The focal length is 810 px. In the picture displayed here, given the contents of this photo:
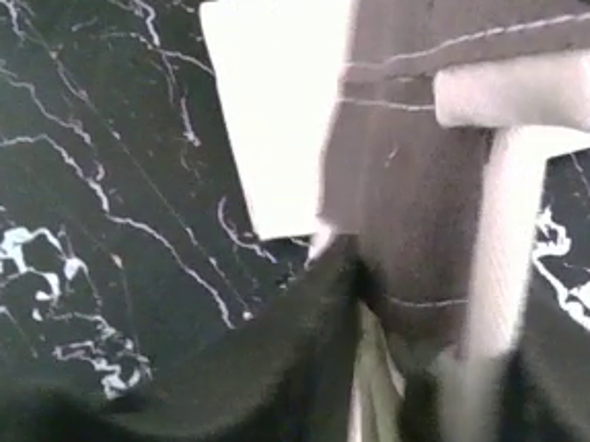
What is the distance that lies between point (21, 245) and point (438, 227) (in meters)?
0.310

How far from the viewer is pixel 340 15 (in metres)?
0.392

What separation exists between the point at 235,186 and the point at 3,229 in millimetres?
106

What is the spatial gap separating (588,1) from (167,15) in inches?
15.11

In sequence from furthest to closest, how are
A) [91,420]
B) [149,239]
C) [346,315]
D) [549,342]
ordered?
[149,239]
[346,315]
[549,342]
[91,420]

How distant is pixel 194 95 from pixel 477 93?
328 mm

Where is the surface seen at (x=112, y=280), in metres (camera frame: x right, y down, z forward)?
(-0.079, 0.025, 0.374)

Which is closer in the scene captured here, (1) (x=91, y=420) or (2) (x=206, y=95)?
(1) (x=91, y=420)

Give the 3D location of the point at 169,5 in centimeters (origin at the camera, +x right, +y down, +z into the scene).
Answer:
(-6.4, -11.2, 42.4)

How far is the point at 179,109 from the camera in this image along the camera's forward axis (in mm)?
401

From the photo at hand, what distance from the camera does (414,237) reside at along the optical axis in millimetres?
115

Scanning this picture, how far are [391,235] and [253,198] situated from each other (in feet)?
0.819

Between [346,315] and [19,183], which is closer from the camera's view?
[346,315]

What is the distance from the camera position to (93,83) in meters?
0.412

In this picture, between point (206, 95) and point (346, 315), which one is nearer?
point (346, 315)

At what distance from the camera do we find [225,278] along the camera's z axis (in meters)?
0.368

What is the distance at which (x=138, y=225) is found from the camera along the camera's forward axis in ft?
1.255

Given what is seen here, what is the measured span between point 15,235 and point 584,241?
0.846ft

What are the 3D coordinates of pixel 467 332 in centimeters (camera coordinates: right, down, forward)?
(2.2, 1.4, 10.4)

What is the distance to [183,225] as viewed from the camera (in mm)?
380

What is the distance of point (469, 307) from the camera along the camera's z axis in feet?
0.335

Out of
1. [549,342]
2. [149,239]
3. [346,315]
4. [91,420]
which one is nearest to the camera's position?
[91,420]

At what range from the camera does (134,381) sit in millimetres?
357
